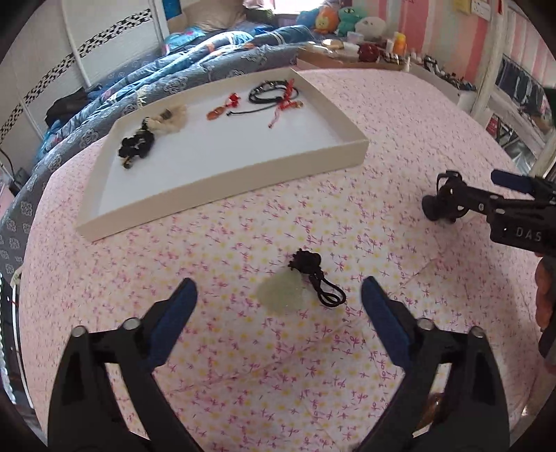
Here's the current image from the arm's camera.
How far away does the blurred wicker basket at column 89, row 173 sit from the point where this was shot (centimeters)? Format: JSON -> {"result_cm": null}
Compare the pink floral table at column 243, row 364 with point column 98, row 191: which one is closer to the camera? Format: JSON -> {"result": "pink floral table at column 243, row 364"}
